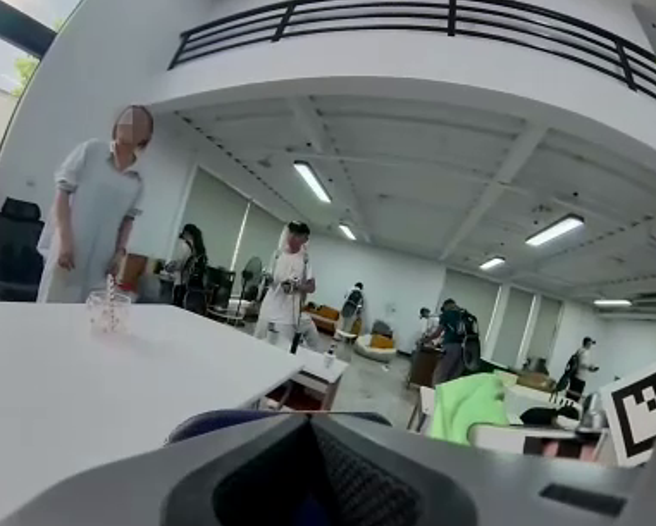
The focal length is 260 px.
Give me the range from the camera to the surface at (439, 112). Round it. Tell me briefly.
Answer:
It's 7 ft away.
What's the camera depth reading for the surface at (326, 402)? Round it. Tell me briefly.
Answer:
About 5 ft from the camera.
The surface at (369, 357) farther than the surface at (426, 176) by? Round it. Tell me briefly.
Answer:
Depth difference is 6 ft.
